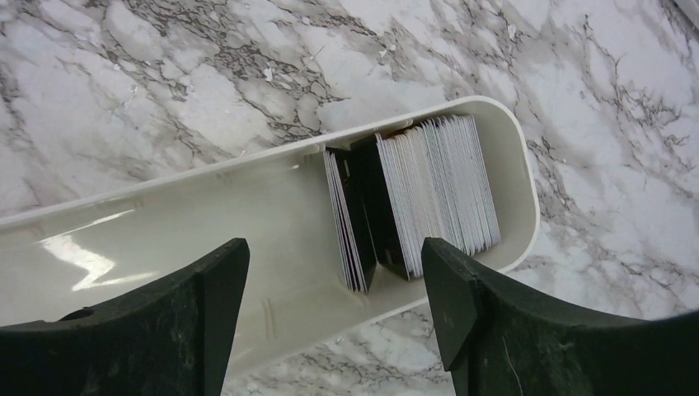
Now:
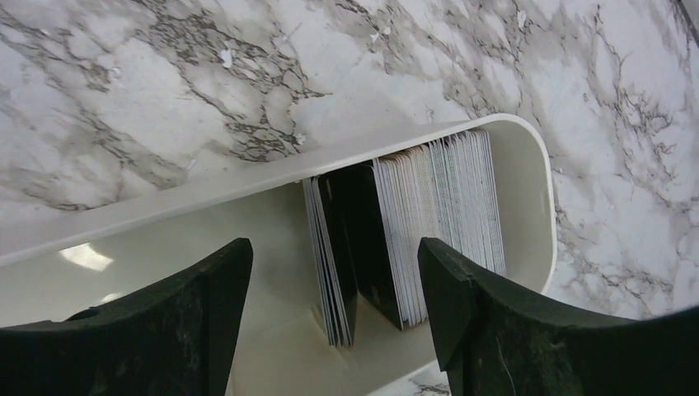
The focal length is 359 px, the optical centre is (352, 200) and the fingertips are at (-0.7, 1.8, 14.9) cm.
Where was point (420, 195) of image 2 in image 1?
[417, 167]
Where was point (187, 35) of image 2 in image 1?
[240, 59]
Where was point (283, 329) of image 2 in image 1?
[314, 290]
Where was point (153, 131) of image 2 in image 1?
[215, 129]
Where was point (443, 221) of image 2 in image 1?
[439, 189]
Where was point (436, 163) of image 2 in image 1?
[429, 141]
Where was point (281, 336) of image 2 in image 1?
[312, 294]
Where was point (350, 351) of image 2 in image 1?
[366, 295]
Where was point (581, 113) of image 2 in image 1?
[580, 109]
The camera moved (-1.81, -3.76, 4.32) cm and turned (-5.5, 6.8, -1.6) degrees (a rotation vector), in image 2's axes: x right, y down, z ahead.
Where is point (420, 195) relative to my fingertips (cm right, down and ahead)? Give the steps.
Match in image 1: (417, 167)
Lens distortion: small
Corrected for the turn = (417, 167) rotated by (5.5, -6.8, 1.6) degrees = (376, 134)
Disparity in y = 134 - 195 = -61 px
Pixels from centre = 134 - 200 = -66 px
Depth = (focal length · move down - pixels from centre · move ahead) / disparity = (359 · (-3.76) - (-66) · 4.32) / (-61) = (-1349.84 - (-285.12)) / (-61) = -1064.72 / (-61) = 17.5 cm
Right of the camera = (x - centre x) · depth / focal length = (420 - 352) · 17.5 / 359 = 3.3 cm
Down from the camera = (y - centre y) · depth / focal length = (195 - 200) · 17.5 / 359 = -0.2 cm
From the fingertips = (right, down, depth) - fingertips = (3.3, -0.2, 17.5) - (-0.7, 1.8, 14.9) = (4.0, -2.0, 2.6) cm
Would closing now pinch that exact spot? no
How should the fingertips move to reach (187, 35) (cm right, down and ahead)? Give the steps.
Match in image 1: (240, 59)
Lens distortion: small
Corrected for the turn = (240, 59) rotated by (5.5, -6.8, 1.6) degrees = (190, 6)
Disparity in y = 6 - 35 = -29 px
Pixels from centre = 6 - 200 = -194 px
Depth = (focal length · move down - pixels from centre · move ahead) / disparity = (359 · (-3.76) - (-194) · 4.32) / (-29) = (-1349.84 - (-838.08)) / (-29) = -511.76 / (-29) = 17.6 cm
Right of the camera = (x - centre x) · depth / focal length = (187 - 352) · 17.6 / 359 = -8.1 cm
Down from the camera = (y - centre y) · depth / focal length = (35 - 200) · 17.6 / 359 = -8.1 cm
From the fingertips = (right, down, depth) - fingertips = (-8.1, -8.1, 17.6) - (-0.7, 1.8, 14.9) = (-7.4, -9.9, 2.7) cm
Would closing now pinch that exact spot? no
